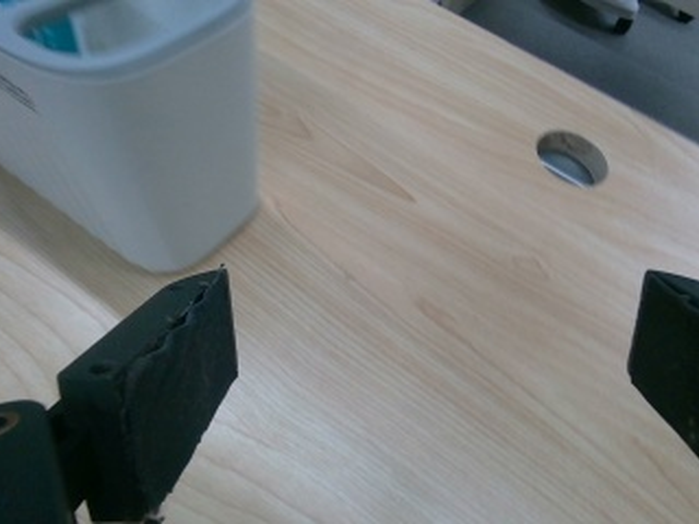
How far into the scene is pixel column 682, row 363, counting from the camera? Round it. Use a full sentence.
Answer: Along the camera's viewing axis, pixel column 682, row 363 is 3 in out.
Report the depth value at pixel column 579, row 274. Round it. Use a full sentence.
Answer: From the lens, pixel column 579, row 274 is about 10 in away.
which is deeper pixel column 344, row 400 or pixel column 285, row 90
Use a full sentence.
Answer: Between pixel column 344, row 400 and pixel column 285, row 90, the more distant from the lens is pixel column 285, row 90.
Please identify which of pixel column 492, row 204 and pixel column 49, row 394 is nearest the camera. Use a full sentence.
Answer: In the depth comparison of pixel column 492, row 204 and pixel column 49, row 394, the closer one is pixel column 49, row 394.
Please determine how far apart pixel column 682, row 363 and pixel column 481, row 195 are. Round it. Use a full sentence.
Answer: Pixel column 481, row 195 lies at a distance from pixel column 682, row 363 of about 8 in.
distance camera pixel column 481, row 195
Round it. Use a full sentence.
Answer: From the viewpoint of this photo, pixel column 481, row 195 is 11 in away.
